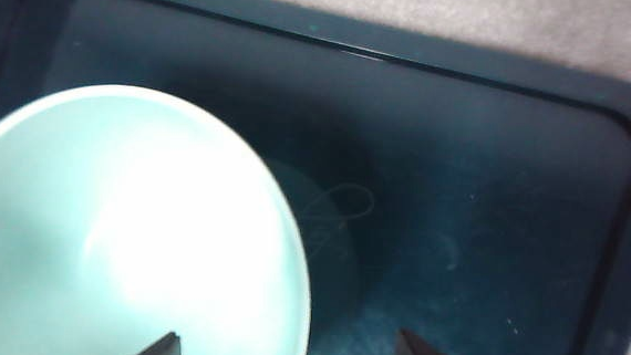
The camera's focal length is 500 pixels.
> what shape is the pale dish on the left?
round, like a circle
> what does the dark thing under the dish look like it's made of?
it looks like it's made of plastic.
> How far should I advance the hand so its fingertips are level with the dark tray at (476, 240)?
Approx. 2.1 inches.
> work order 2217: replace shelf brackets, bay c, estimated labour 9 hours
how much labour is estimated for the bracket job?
9 hours
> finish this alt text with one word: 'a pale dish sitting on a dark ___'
tray
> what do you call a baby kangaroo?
a joey
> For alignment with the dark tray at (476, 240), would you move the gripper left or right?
Right.
